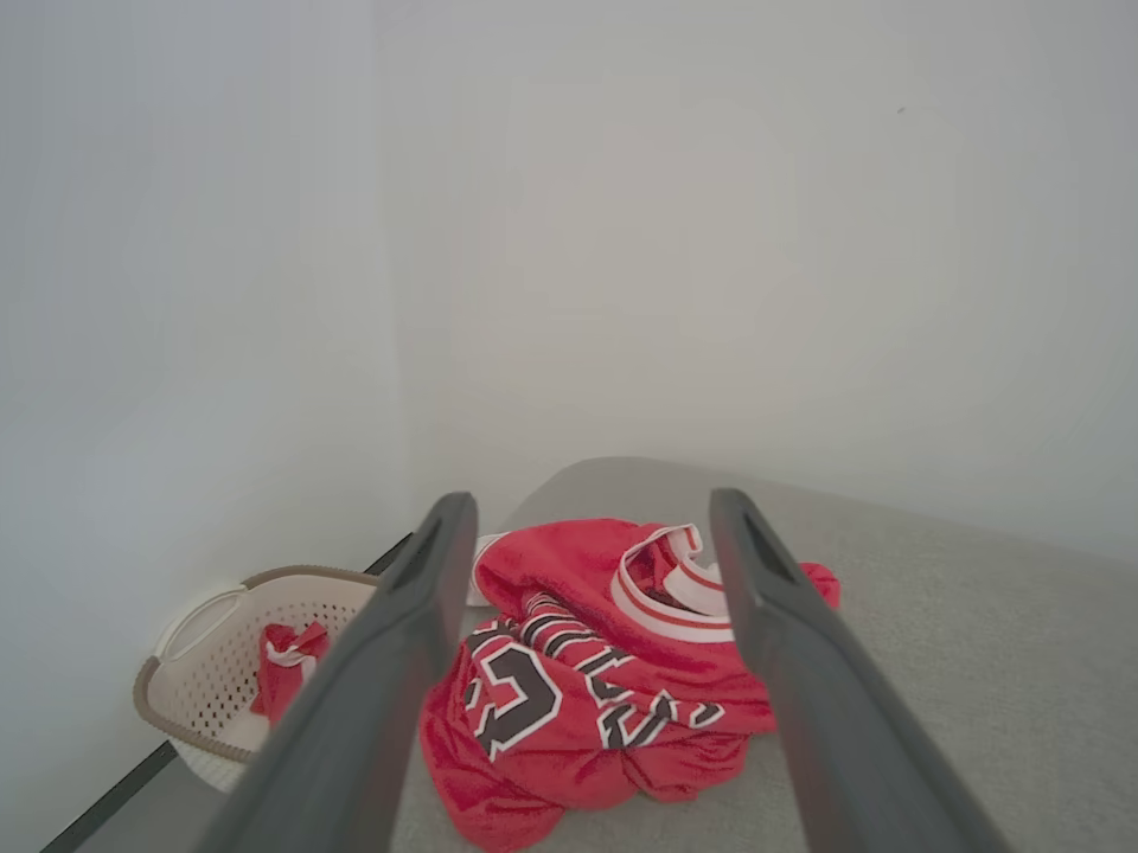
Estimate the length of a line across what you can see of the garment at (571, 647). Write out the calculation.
Real size ≈ 14.6 cm
Edge pixels: (534, 526), (619, 802)
Apparent size = sqrt((619 - 534)^2 + (802 - 526)^2) = 289 px
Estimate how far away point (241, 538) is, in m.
0.621
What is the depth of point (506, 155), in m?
0.623
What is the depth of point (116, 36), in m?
0.415
